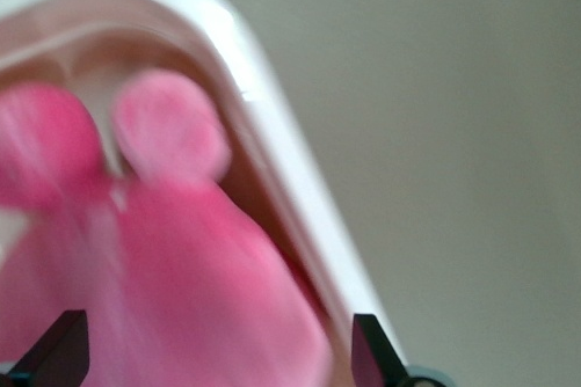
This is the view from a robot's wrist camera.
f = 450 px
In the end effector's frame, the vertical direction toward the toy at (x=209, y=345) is down.
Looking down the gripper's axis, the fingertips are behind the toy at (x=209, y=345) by 1.0in.
